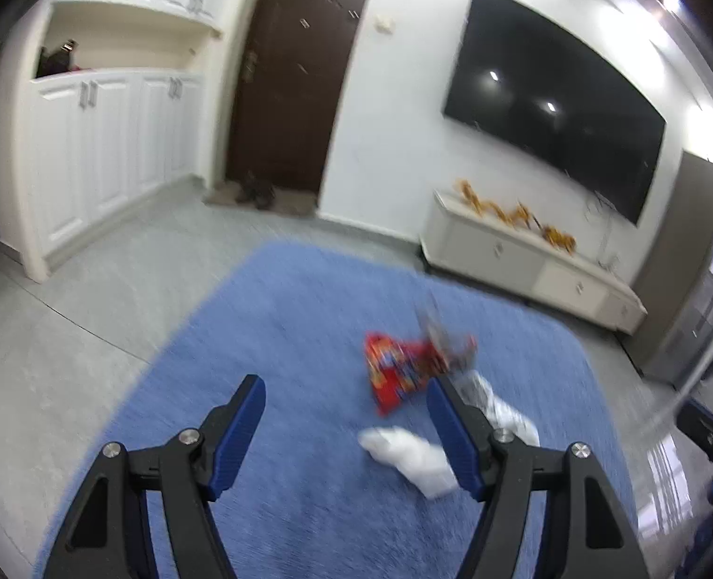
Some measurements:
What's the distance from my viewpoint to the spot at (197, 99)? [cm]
I'd estimate 152.2 cm.
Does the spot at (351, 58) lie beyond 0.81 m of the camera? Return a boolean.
True
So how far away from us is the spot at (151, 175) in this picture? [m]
Around 1.409 m.
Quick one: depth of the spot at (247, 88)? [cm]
The spot at (247, 88) sits about 173.2 cm away.
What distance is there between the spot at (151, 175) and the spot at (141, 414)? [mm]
Straight line: 1887 mm.
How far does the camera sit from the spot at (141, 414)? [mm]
Estimated at 169 mm.
